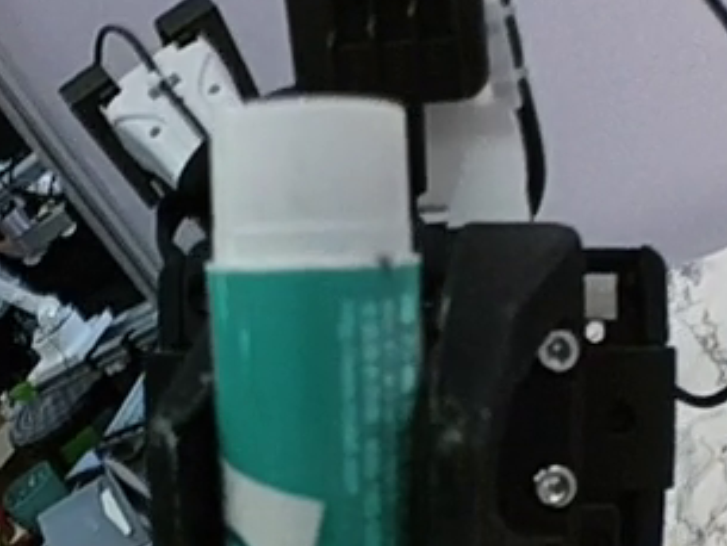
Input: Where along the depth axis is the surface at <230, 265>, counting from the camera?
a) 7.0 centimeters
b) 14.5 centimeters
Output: a)
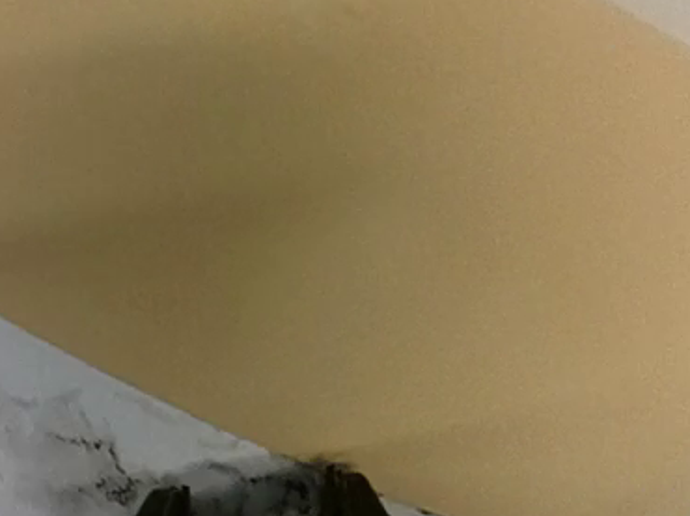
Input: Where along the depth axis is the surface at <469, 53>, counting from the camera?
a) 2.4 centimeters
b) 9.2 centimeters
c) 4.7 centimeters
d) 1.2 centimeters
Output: b)
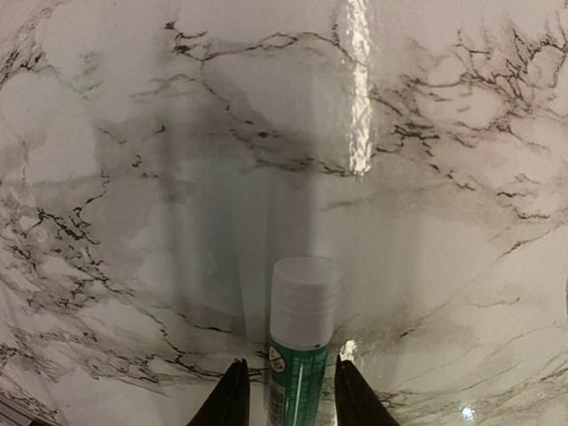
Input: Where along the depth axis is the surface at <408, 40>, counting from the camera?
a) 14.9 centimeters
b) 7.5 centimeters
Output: b)
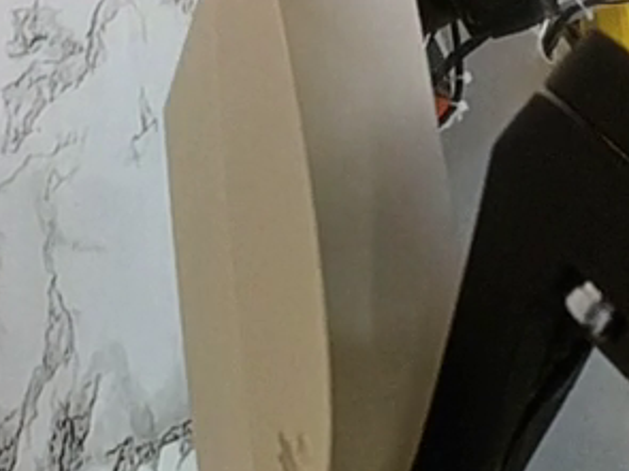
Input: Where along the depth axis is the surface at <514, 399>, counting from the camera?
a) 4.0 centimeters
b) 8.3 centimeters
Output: b)
